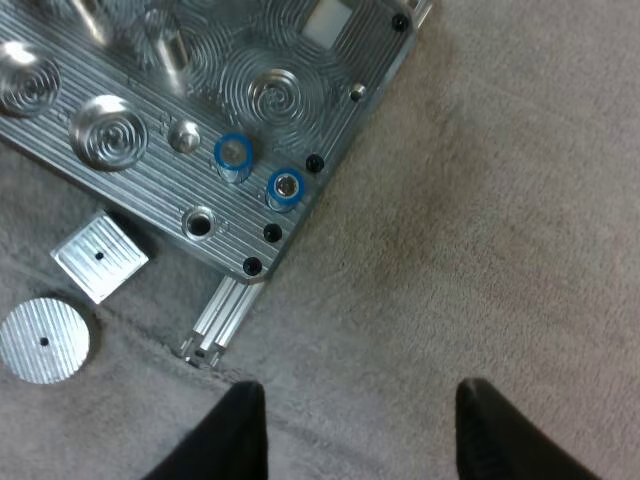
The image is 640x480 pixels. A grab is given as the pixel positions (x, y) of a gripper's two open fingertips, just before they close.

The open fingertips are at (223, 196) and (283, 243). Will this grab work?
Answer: No

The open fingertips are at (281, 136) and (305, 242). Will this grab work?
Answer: Yes

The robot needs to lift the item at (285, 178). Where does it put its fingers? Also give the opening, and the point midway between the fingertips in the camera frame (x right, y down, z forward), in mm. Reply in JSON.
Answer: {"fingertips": [[251, 168], [313, 213]], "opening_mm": 40, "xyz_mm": [-24, -31, 327]}

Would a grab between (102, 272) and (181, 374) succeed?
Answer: No

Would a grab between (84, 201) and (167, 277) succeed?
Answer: Yes

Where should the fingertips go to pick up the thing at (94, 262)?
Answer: [[54, 274], [148, 221]]

